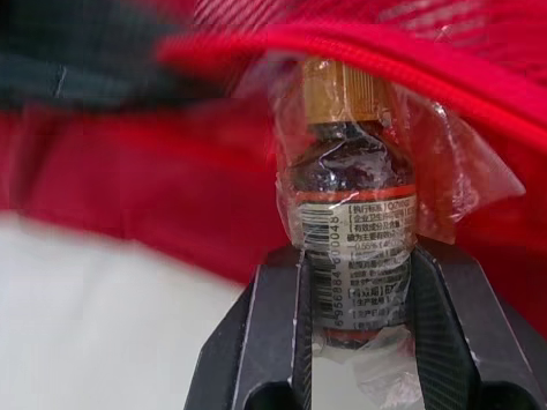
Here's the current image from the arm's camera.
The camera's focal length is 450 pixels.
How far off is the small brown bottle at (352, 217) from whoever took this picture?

3.1 inches

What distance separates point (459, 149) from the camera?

3.6 inches

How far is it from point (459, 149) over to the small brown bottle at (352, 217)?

1.2 inches

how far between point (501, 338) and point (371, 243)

1.1 inches

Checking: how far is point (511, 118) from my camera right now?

3.2 inches

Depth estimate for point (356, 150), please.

3.2 inches

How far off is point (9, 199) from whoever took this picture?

6.6 inches

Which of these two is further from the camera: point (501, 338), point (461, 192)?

point (461, 192)

